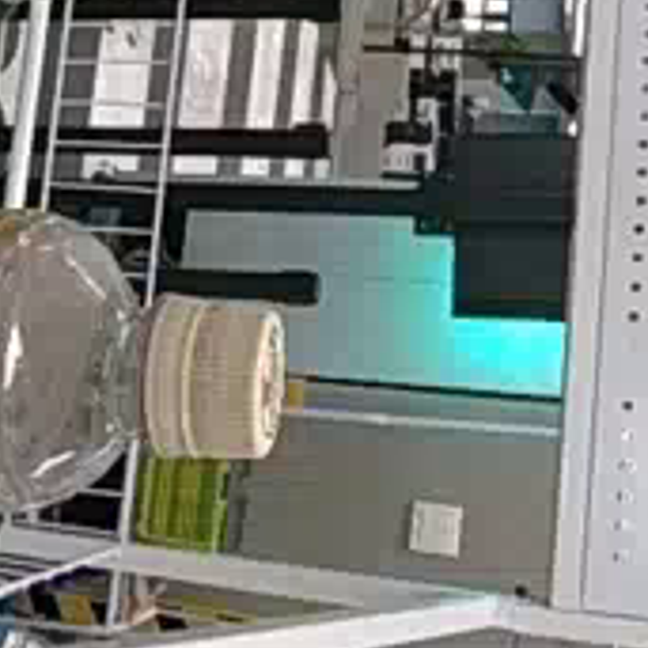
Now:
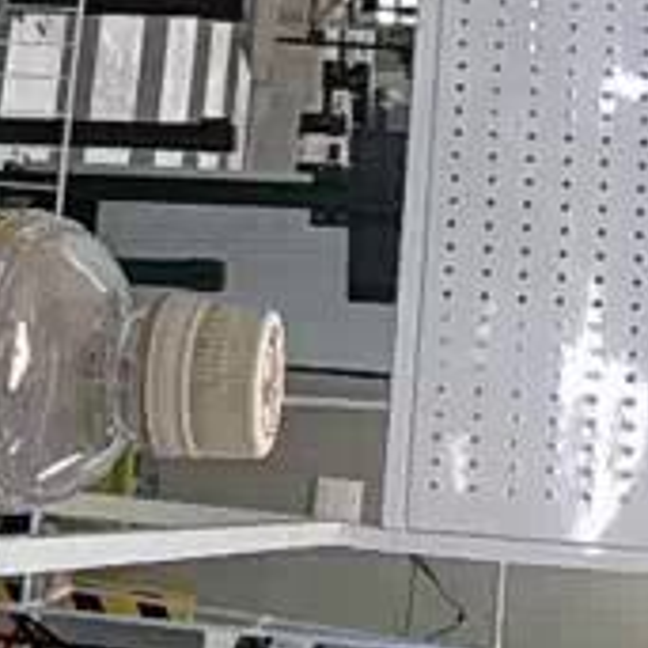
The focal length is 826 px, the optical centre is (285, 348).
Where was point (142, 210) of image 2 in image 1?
[232, 220]
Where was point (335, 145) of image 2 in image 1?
[421, 155]
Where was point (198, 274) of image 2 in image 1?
[293, 287]
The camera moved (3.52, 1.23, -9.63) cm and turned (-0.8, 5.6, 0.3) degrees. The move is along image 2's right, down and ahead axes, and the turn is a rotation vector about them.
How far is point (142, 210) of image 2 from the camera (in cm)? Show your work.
Match in image 1: (232, 220)
Lens distortion: small
Corrected for the turn = (232, 220) rotated by (0.8, -5.6, -0.3) degrees = (149, 207)
Parallax in x = 149 - 142 = 7 px, too small to triangulate
Depth ≈ 241.0 cm
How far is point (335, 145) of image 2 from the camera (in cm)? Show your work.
Match in image 1: (421, 155)
Lens distortion: small
Corrected for the turn = (421, 155) rotated by (0.8, -5.6, -0.3) degrees = (338, 145)
Parallax in x = 338 - 335 = 3 px, too small to triangulate
Depth ≈ 956.5 cm
